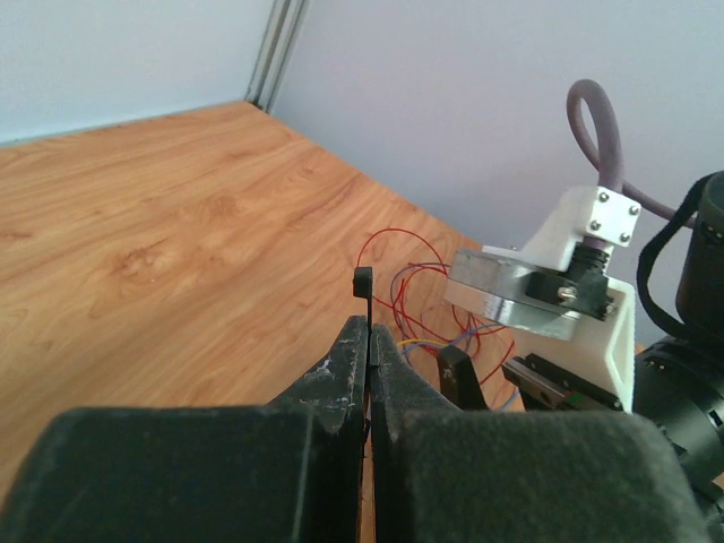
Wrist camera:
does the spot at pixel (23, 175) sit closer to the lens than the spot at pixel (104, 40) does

yes

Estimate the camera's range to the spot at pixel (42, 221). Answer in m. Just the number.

0.301

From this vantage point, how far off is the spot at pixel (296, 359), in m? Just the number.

0.310

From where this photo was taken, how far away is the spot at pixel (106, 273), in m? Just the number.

0.292

